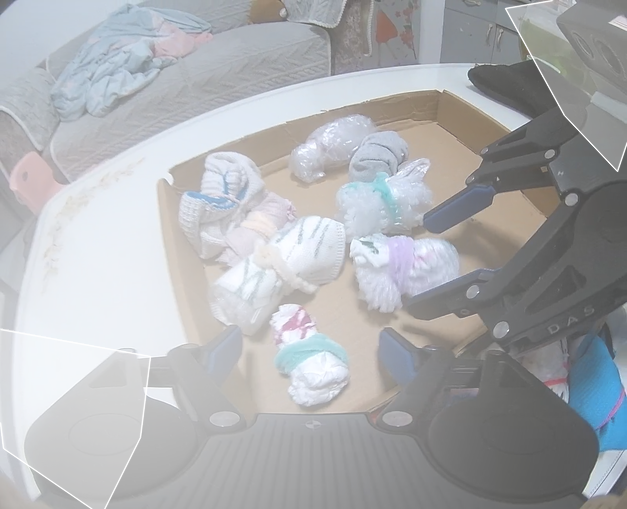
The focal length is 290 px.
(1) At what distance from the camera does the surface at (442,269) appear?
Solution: Approximately 15.8 centimetres.
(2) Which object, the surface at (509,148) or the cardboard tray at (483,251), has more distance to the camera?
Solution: Looks like the cardboard tray at (483,251).
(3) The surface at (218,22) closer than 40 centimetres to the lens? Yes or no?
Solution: No
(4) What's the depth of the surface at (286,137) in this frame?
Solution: Approximately 26.0 centimetres.
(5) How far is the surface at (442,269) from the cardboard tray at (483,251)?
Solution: Somewhere around 8.2 centimetres.
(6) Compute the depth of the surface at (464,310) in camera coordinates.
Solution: It's about 12.6 centimetres away.
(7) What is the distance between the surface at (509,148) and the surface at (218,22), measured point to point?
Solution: About 156.0 centimetres, straight-line.
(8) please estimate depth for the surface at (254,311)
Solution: The camera is 16.5 centimetres from the surface at (254,311).
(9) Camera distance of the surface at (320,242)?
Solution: Close to 18.3 centimetres.
